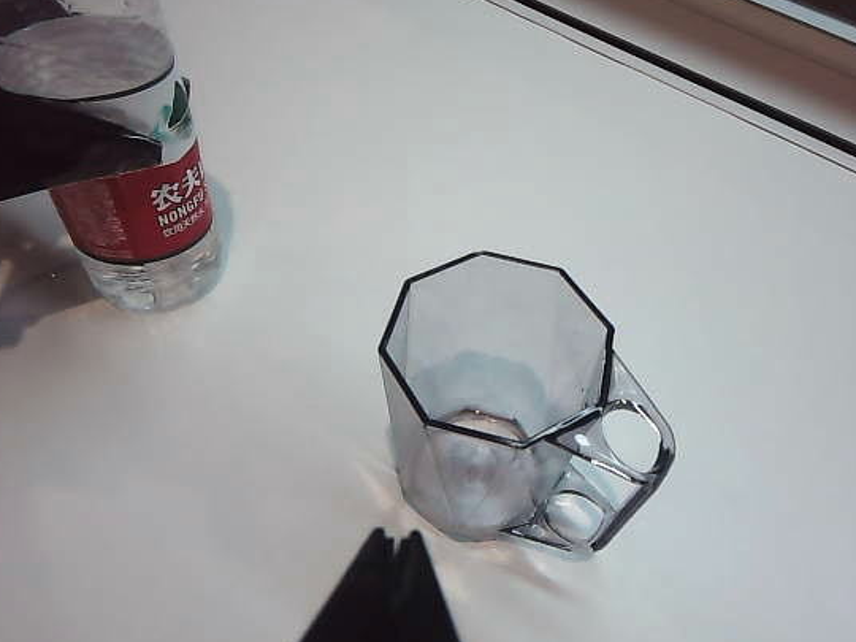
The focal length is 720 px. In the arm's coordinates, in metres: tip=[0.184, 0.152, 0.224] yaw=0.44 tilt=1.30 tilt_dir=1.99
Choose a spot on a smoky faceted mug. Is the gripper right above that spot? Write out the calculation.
Smoky faceted mug: at (506, 378)
Going straight down, the gripper lands: below the picture
Offset right in the picture: about 0.039 m
Offset up in the picture: about 0.147 m
Picture right, in the arm's axes = (cos(yaw), sin(yaw)) = (cos(0.44), sin(0.44)) = (0.905, 0.426)
Picture up, in the arm's axes = (-sin(yaw), cos(yaw)) = (-0.426, 0.905)
Move = offset right * picture right + offset up * picture up = 0.039 * (0.905, 0.426) + 0.147 * (-0.426, 0.905) = (-0.027, 0.150) m
Target = tip + move = (0.184, 0.152) + (-0.027, 0.150) = (0.157, 0.302) m
Length of the move = sqrt((-0.027)^2 + 0.150^2) = 0.152 m
Lined up (within 0.02 m)? 0.152 >= 0.02, so no
